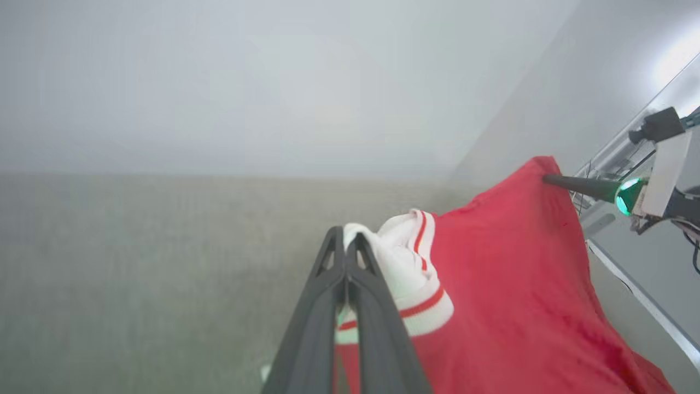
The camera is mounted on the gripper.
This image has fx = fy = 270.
Query: Tell me how far into the scene the point at x=229, y=44 sits, measured from the camera. (Unit: cm) Roughly is fine. Number only.
Result: 33
Query: Tell me how far into the scene the point at x=213, y=267 sits, measured from the camera. (Unit: cm) Roughly is fine. Number only.
Result: 21
Query: Tell me how far into the scene the point at x=335, y=127 sits, measured from the camera. (Unit: cm) Roughly is fine. Number only.
Result: 46
Query: Tell me how far into the scene the point at x=178, y=133 sits, measured from the camera. (Unit: cm) Roughly is fine. Number only.
Result: 37
Query: Tell me how far into the scene the point at x=123, y=180 sits, measured from the camera. (Unit: cm) Roughly is fine. Number only.
Result: 25
Query: Tell me how far into the scene the point at x=94, y=339 sits, measured from the camera. (Unit: cm) Roughly is fine. Number only.
Result: 15
Query: Please report the distance between the lens and the point at x=116, y=381. (Unit: cm) Roughly is fine. Number only.
Result: 14
Query: How far is the point at x=178, y=133 away from the point at x=94, y=339, in cm? Roughly is fine. Number only.
Result: 29
